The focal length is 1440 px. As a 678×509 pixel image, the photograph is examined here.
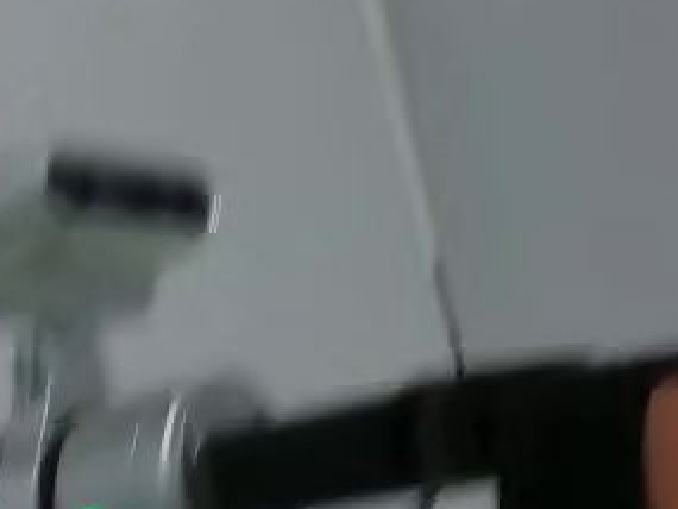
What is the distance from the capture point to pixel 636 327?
2.693 feet

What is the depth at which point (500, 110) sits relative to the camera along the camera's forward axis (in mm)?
885

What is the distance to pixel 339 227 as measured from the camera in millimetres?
953

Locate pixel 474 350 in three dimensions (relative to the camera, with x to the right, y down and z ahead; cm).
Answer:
(9.0, 6.4, 97.1)

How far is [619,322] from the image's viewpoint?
2.732 ft

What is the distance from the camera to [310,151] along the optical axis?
37.28 inches

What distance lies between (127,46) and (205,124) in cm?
7.1

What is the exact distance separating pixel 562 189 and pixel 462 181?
0.334 ft

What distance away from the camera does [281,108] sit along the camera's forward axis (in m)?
0.940

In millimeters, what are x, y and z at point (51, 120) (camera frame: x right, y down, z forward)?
(-177, -83, 876)

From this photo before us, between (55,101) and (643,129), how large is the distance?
0.353 m

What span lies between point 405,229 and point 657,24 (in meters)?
0.274

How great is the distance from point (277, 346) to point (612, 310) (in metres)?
0.219

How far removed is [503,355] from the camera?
944mm

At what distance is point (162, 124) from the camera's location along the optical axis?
90.5 cm

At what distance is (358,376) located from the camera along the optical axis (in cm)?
95.4

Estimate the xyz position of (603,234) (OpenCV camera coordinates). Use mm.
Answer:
(149, -12, 827)

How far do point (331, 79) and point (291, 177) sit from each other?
7.3cm
